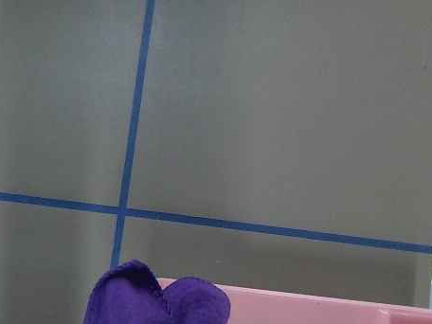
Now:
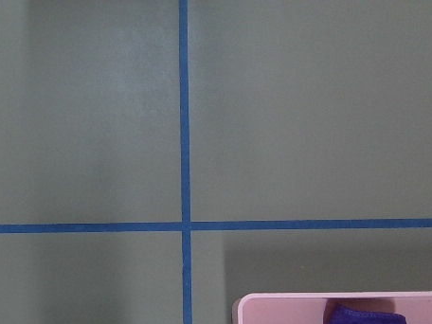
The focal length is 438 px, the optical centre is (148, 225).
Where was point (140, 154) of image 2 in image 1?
[90, 140]
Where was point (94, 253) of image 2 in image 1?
[36, 223]
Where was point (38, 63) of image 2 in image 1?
[8, 41]
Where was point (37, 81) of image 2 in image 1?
[5, 57]
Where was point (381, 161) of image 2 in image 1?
[302, 178]
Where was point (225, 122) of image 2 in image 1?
[172, 122]
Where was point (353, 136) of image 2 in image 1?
[282, 153]
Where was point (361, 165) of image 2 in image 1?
[284, 179]
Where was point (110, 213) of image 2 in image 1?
[55, 189]
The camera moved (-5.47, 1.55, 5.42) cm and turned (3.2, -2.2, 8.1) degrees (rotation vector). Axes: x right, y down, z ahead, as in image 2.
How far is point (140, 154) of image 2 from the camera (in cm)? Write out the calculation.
In image 1: (90, 140)
Lens distortion: small
Corrected for the turn = (90, 140) rotated by (-3.2, 2.2, -8.1) degrees = (98, 173)
Parallax in x = 98 - 140 = -42 px
Pixels from centre = 98 - 148 = -50 px
Depth = (focal length * move right - pixels from centre * move ahead) / parallax = (438 * (-5.47) - (-50) * 5.42) / (-42) = (-2395.86 - (-271)) / (-42) = -2124.86 / (-42) = 50.6 cm
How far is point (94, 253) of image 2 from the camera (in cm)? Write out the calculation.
In image 1: (36, 223)
Lens distortion: small
Corrected for the turn = (36, 223) rotated by (-3.2, 2.2, -8.1) degrees = (56, 262)
Parallax in x = 56 - 94 = -38 px
Pixels from centre = 56 - 148 = -92 px
Depth = (focal length * move right - pixels from centre * move ahead) / parallax = (438 * (-5.47) - (-92) * 5.42) / (-38) = (-2395.86 - (-498.64)) / (-38) = -1897.22 / (-38) = 49.9 cm
